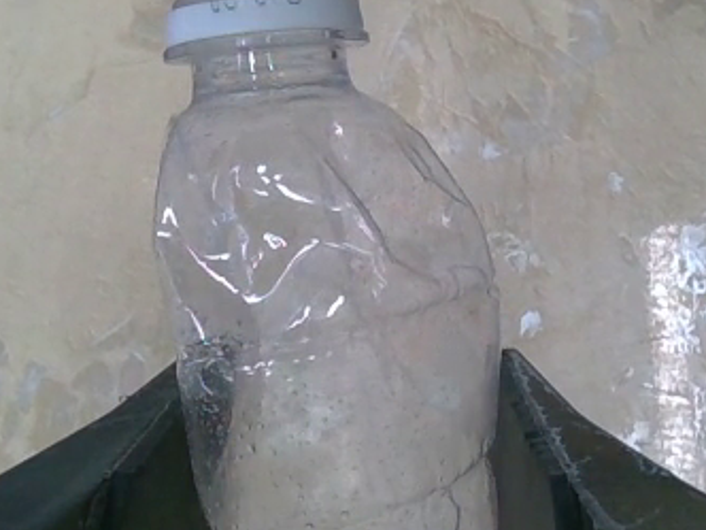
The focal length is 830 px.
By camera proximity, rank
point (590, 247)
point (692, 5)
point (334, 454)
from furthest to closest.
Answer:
1. point (692, 5)
2. point (590, 247)
3. point (334, 454)

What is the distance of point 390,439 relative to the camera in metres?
0.11

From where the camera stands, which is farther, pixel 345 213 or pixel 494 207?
pixel 494 207

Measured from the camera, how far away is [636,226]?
327mm

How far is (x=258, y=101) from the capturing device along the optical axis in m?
0.12

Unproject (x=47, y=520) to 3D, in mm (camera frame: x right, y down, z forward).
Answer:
(-28, 23, 79)

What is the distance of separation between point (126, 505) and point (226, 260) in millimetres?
35

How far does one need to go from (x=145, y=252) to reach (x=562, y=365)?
0.18 m

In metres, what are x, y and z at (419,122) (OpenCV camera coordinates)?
(0.029, -0.062, 0.358)

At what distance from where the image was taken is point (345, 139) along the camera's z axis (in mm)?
117

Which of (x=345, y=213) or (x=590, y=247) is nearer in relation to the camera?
(x=345, y=213)

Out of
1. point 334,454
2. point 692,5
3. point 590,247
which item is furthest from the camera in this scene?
point 692,5

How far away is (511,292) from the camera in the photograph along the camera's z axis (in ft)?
1.07

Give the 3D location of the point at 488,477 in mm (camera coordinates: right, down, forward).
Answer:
(20, 32, 125)

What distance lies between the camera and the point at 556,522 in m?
0.08

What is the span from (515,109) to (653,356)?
0.12 metres

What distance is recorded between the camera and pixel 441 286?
11.7 cm

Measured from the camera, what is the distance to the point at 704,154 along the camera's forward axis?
333mm

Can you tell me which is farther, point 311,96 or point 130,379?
point 130,379

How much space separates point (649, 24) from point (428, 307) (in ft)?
0.97

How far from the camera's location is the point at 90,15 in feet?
1.34

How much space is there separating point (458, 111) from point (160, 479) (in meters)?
0.28

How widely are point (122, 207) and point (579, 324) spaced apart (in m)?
0.20
